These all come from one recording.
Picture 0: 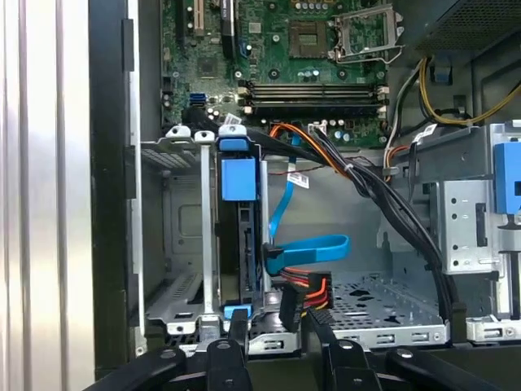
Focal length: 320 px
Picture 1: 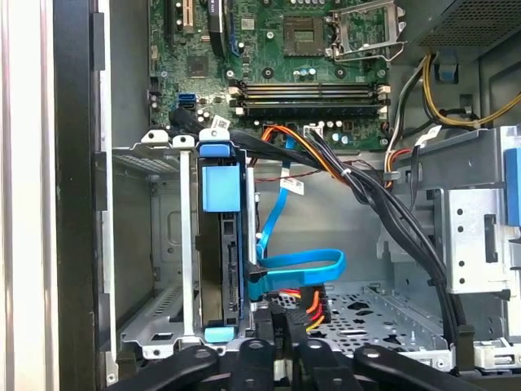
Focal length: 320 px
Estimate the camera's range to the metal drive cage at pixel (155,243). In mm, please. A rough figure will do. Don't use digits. Three hundred thirty-four millimetres
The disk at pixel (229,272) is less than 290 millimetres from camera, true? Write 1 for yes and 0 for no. 1
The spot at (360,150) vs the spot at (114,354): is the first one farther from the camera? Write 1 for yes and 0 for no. 1
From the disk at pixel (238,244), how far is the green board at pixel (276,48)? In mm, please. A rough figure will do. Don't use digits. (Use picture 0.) Two hundred forty-one millimetres
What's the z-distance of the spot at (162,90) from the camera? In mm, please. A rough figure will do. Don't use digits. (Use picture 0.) Three hundred twenty-nine millimetres
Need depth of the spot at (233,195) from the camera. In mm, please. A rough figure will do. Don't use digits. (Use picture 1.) One hundred eighty-six millimetres
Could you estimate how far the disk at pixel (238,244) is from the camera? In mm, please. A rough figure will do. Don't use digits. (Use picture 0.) Two hundred nine millimetres
